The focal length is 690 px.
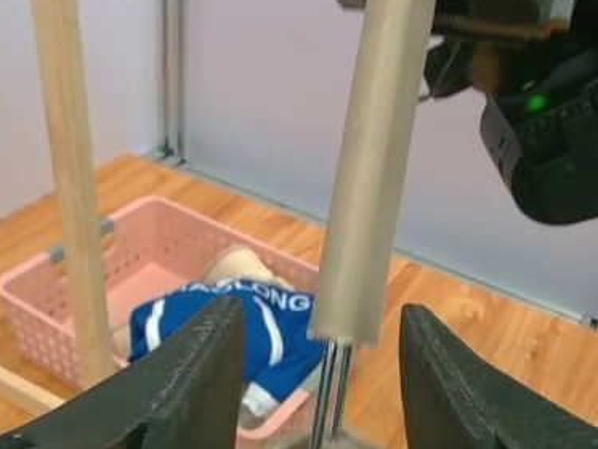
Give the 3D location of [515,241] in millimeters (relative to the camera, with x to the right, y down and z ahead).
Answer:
(275, 21, 869)

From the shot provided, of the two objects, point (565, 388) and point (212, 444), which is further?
point (565, 388)

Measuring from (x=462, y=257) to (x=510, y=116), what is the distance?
619 mm

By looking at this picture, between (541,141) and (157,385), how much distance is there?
25.5 centimetres

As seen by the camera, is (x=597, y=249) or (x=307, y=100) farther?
(x=307, y=100)

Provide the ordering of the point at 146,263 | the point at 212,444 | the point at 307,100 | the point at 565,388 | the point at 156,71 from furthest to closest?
1. the point at 156,71
2. the point at 307,100
3. the point at 146,263
4. the point at 565,388
5. the point at 212,444

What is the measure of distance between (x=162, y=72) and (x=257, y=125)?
0.157m

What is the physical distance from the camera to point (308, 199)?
1002 millimetres

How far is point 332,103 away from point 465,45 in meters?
0.633

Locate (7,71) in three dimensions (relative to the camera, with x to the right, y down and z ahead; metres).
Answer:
(-0.322, -0.169, 0.772)

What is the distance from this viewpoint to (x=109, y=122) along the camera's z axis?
0.950 metres

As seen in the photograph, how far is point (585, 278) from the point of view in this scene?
84.0 centimetres

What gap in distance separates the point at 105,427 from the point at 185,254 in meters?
0.685

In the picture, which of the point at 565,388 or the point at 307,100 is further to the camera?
the point at 307,100

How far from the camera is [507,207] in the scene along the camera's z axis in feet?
2.797

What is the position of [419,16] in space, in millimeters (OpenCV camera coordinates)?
(26, -45, 149)

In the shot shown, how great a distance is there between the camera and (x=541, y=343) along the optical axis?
0.734 meters

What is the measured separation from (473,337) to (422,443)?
0.655m

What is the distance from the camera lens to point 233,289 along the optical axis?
63.2 centimetres

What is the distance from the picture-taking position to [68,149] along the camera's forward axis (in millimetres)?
421

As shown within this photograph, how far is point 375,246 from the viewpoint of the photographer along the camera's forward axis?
139 mm

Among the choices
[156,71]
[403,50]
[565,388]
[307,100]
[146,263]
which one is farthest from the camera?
[156,71]

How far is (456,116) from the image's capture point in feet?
2.733
